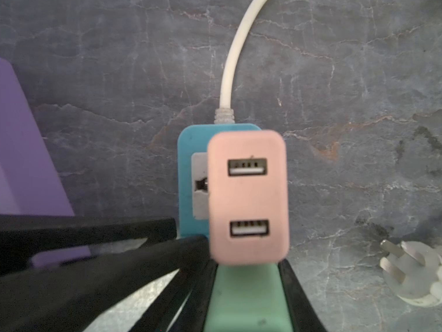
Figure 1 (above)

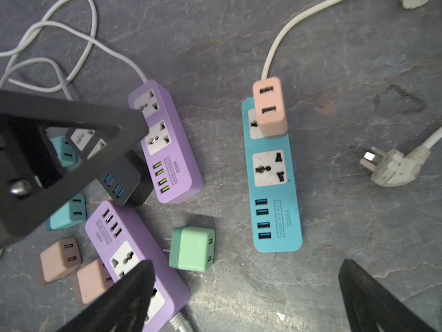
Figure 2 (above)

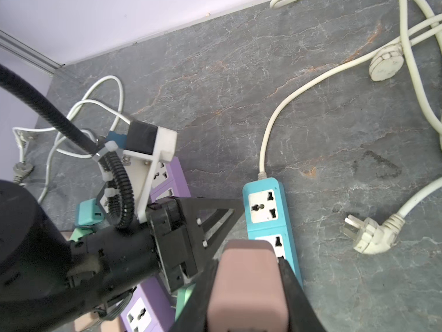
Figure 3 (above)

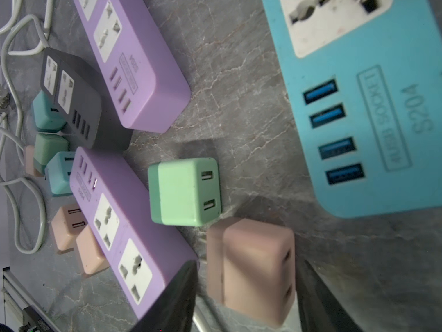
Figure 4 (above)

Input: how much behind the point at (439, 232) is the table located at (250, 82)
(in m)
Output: approximately 0.051 m
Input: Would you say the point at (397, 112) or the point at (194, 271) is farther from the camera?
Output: the point at (194, 271)
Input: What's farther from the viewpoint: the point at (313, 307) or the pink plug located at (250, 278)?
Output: the pink plug located at (250, 278)
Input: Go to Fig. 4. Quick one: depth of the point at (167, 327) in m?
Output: approximately 0.071 m
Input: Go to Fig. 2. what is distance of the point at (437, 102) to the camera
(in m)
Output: approximately 0.177 m
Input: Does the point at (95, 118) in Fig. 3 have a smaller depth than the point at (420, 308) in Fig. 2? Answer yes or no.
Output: no
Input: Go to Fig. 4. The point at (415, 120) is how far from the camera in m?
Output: approximately 0.054 m
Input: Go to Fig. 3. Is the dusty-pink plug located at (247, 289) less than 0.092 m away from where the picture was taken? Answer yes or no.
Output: yes
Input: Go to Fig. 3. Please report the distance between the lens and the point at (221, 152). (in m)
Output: approximately 0.321 m
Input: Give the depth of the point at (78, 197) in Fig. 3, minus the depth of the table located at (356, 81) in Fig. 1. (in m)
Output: 0.346 m
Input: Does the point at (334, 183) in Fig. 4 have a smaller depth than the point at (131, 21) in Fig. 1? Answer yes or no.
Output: yes
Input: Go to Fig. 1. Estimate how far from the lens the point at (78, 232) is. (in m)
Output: approximately 0.095 m
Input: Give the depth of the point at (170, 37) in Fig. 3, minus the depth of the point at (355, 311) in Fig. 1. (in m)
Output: 0.328 m
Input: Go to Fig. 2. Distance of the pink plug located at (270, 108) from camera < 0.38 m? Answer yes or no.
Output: yes
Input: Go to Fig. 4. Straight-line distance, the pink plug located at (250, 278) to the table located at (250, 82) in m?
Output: approximately 0.105 m
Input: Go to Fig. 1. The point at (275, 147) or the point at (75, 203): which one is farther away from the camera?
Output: the point at (75, 203)
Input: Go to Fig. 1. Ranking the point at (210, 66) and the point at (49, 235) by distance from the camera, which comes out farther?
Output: the point at (210, 66)
